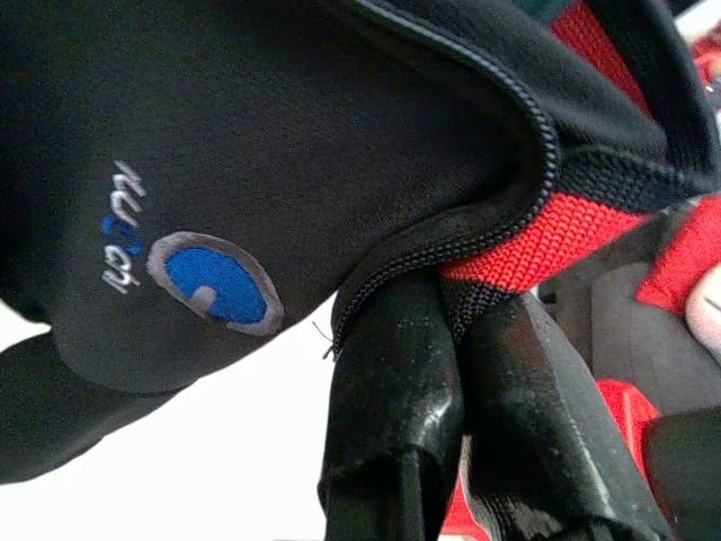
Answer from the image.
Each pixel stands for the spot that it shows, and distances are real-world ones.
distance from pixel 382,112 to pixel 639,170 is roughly 39 mm
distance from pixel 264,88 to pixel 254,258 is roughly 40 mm
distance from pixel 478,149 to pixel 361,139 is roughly 21 mm
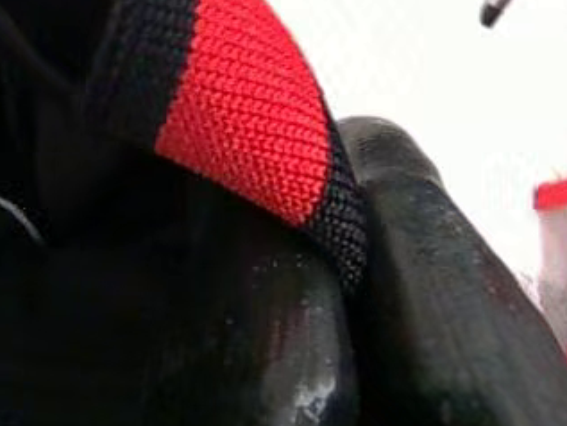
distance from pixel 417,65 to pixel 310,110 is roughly 1015 mm
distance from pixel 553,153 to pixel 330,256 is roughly 1125 mm
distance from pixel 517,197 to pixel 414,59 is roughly 239 mm
